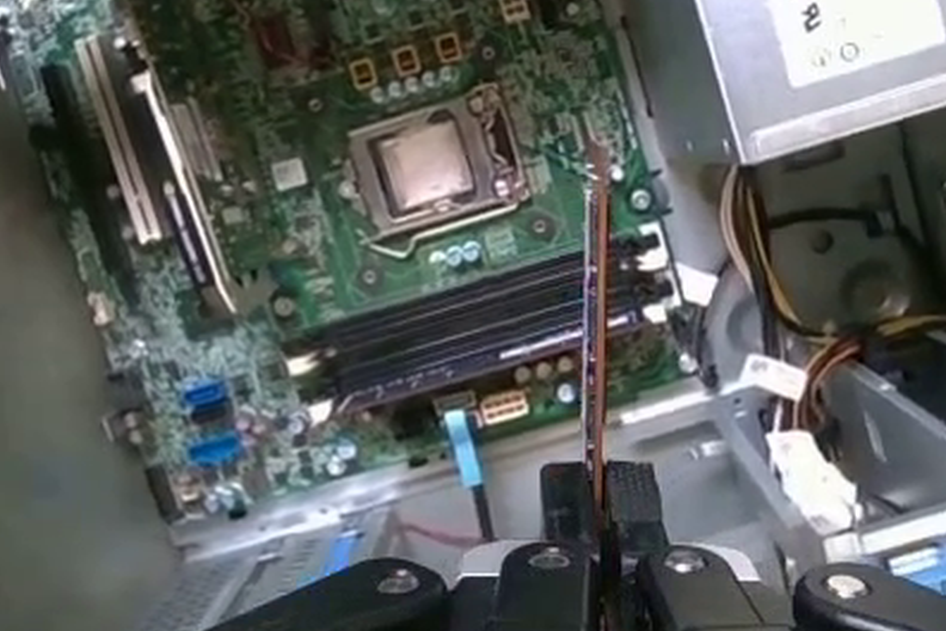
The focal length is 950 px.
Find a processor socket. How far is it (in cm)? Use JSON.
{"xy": [438, 166], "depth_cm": 39.1}
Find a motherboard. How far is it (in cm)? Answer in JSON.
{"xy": [316, 137], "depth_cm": 39.5}
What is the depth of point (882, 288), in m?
0.408
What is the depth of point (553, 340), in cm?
38.0
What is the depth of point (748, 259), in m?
0.395
